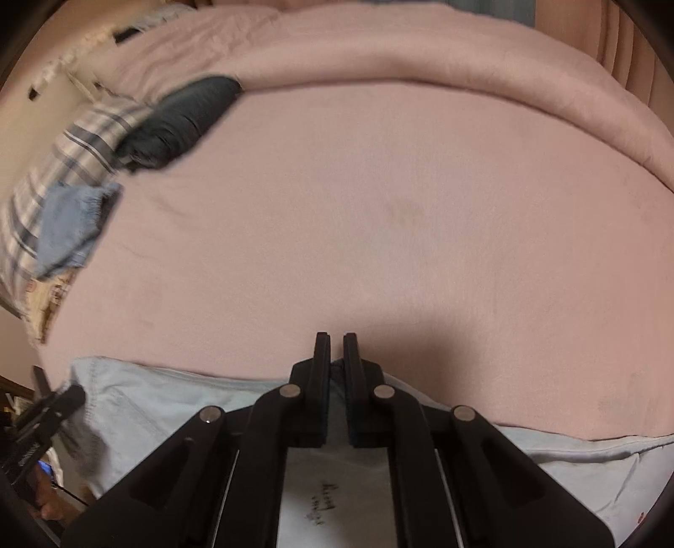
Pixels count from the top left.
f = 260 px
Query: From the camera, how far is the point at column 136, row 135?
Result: 30.5cm
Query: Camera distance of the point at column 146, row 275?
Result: 23.6cm
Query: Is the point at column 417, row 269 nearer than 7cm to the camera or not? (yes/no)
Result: No
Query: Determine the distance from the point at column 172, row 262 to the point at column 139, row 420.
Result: 16.1cm
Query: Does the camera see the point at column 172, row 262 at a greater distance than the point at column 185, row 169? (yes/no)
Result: No
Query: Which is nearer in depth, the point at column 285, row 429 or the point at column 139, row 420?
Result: The point at column 285, row 429
